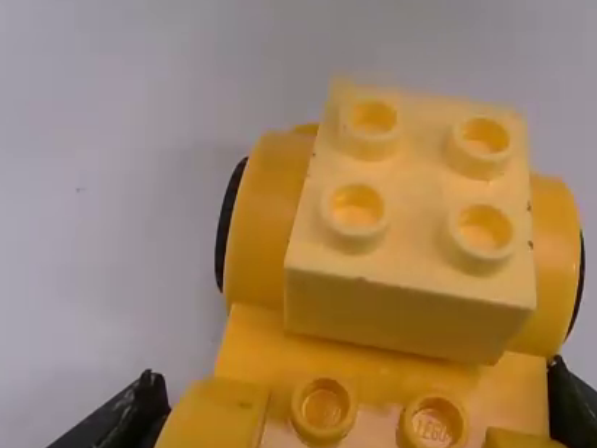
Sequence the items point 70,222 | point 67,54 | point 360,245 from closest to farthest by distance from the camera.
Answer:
point 360,245 → point 70,222 → point 67,54

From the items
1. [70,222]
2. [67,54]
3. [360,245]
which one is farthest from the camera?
[67,54]

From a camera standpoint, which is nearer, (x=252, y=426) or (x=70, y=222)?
(x=252, y=426)

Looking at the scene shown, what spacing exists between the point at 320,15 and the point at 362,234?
4.22 inches

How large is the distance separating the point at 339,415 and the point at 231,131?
0.077 metres

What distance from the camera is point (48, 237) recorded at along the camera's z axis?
0.405ft

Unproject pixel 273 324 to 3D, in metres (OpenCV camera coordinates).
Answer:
(-0.004, 0.016, 0.093)

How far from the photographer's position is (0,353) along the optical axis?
0.364 feet

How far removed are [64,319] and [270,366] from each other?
0.048 meters

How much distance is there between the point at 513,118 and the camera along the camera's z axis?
0.083 meters

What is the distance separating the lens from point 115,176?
131 mm

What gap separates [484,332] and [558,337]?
19 mm

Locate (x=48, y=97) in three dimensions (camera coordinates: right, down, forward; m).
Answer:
(-0.062, -0.031, 0.143)

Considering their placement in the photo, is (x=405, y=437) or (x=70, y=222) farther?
(x=70, y=222)

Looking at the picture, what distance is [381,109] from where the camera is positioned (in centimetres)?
8.3

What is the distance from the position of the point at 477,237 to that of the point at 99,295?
77 mm

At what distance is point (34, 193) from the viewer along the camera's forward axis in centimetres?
12.9

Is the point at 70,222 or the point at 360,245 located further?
the point at 70,222

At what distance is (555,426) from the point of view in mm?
86

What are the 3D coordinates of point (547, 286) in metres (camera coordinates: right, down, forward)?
(0.039, 0.010, 0.086)

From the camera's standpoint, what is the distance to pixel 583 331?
0.113m

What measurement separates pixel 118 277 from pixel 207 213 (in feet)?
0.074

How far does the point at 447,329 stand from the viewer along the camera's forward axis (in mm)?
79
